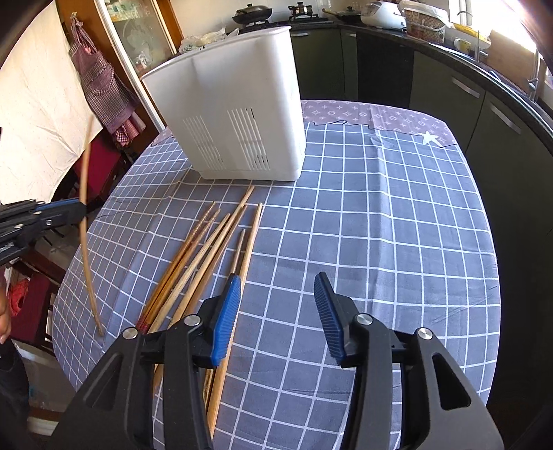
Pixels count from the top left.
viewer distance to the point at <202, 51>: 11.2 centimeters
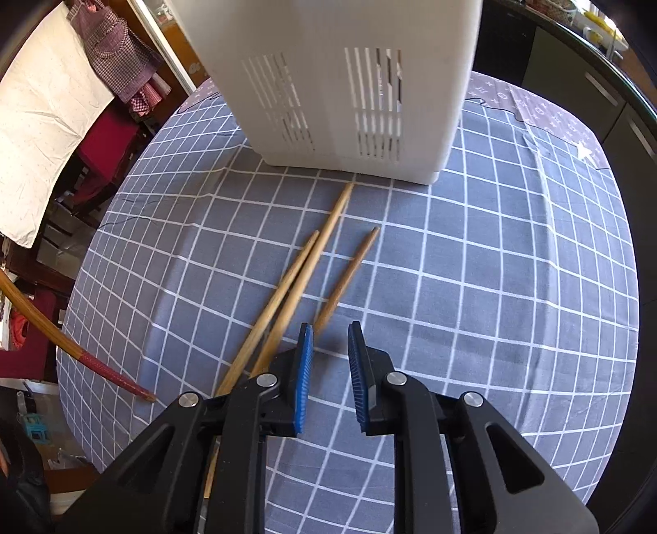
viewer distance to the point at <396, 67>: 7.7 centimeters
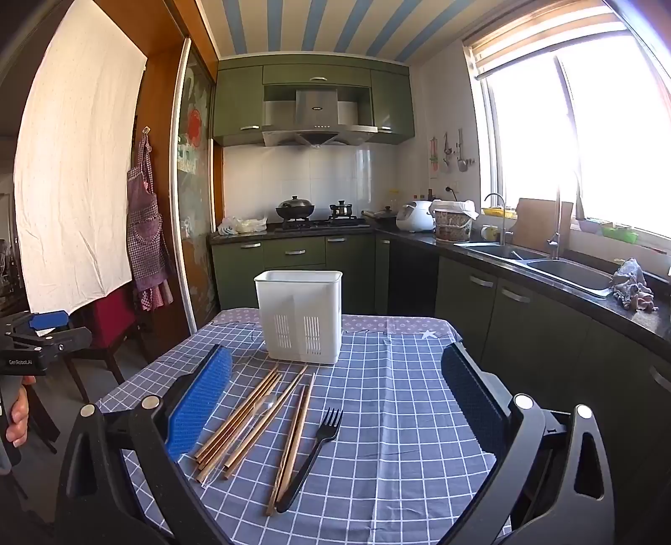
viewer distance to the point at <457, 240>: 122.5 centimeters
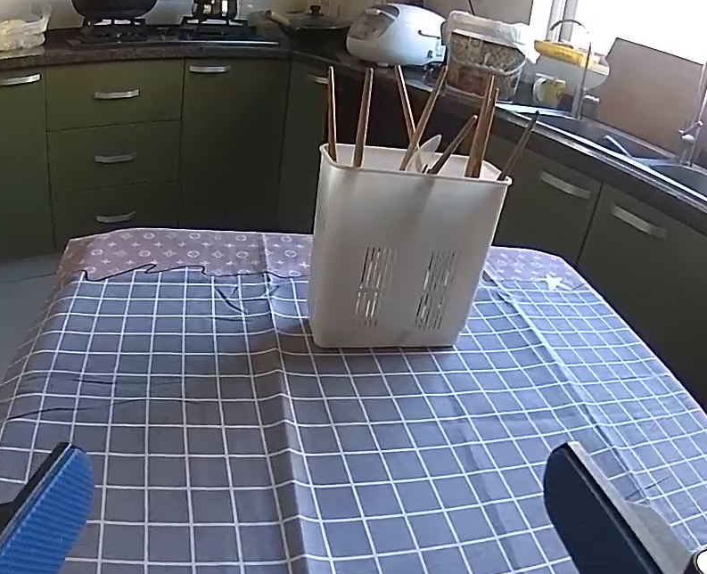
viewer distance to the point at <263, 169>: 204.9 centimeters
